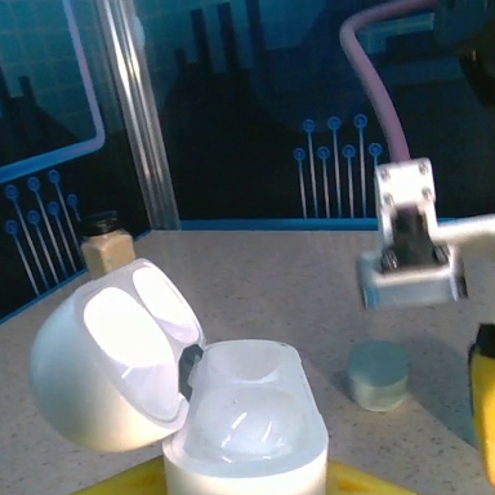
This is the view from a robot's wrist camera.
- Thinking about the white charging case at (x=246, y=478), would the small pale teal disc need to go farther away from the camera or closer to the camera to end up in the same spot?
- Closer.
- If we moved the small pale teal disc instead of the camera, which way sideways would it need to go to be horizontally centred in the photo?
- Left.
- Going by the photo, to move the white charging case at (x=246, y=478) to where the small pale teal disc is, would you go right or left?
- Right.
